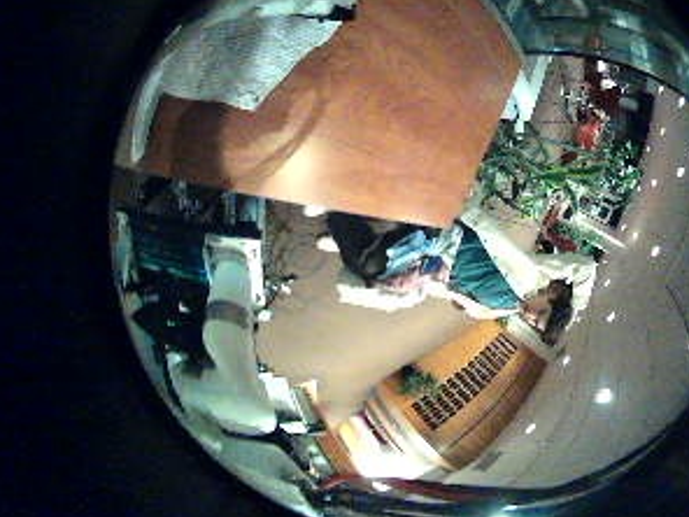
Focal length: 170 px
[request] Identify the one closer to the camera: pixel (503,285) or pixel (282,145). Format: JSON
[reply] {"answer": "pixel (282,145)"}
[request] Would you say pixel (329,341) is behind pixel (289,131), depth-wise, from the camera's view? Format: JSON
[reply] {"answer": true}
[request] I want to know how far pixel (492,334) is from the camera. Report lengths in centimeters. Format: JSON
[reply] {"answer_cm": 398.3}
[request] What distance separates pixel (385,119) from the camera in centimeters? Format: JSON
[reply] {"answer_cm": 23.5}
[request] If you measured straight from pixel (336,140) to pixel (492,334) with a ruler, what would you get in centimeters? Format: JSON
[reply] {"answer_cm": 627.6}
[request] please estimate depth for pixel (336,140)
Report lengths in centimeters. Format: JSON
[reply] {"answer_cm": 24.9}
